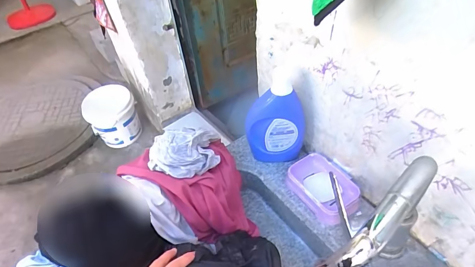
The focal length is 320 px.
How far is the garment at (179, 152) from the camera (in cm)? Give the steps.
Opposite edges: (148, 155), (220, 156)
True size ≈ 12.4 cm
Apparent size = √((220 − 148)² + (156 − 155)²) = 72 px
Depth = focal length × true size / apparent size = 320 × 12.4 / 72 = 55.1 cm
